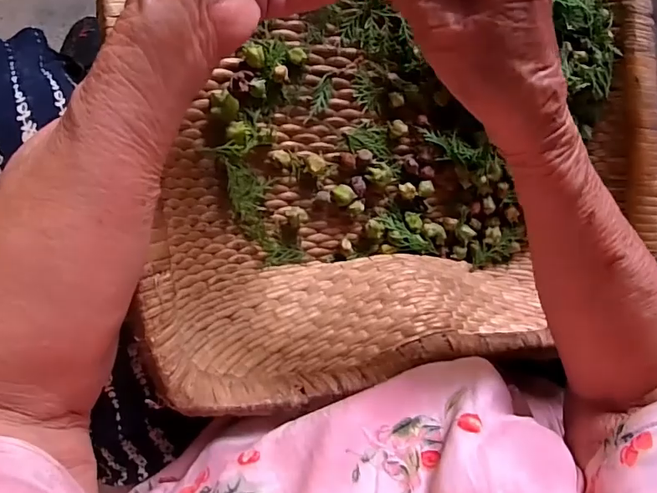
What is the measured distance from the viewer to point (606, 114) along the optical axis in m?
0.38

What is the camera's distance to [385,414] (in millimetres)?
272

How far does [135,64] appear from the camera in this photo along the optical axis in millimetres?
186

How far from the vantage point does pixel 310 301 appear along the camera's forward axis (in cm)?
37.8

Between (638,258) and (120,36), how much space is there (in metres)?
0.27

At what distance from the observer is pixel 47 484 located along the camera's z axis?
173mm

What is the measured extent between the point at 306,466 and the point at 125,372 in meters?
0.11

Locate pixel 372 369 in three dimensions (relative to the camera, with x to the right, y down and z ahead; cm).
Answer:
(2.8, 7.6, 31.4)

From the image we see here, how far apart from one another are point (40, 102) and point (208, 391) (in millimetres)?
171

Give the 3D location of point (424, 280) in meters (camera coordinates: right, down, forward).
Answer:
(0.071, 0.025, 0.376)

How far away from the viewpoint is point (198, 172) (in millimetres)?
337

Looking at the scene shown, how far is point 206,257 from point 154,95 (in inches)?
6.38

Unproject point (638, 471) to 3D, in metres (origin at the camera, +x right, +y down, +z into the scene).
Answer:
(0.158, 0.113, 0.209)

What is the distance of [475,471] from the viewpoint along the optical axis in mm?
228

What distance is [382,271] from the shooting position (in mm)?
386

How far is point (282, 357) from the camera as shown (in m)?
0.34
